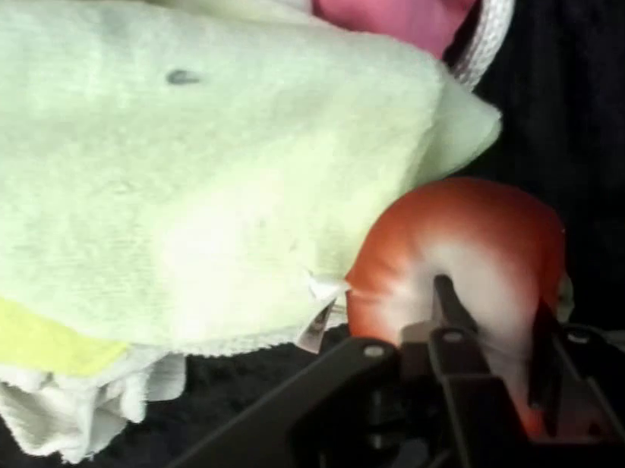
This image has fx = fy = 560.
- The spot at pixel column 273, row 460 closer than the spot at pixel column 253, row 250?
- Yes.
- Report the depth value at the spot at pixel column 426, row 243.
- 6 inches.
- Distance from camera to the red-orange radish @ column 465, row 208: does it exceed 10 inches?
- No.
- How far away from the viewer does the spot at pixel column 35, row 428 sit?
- 15 inches.
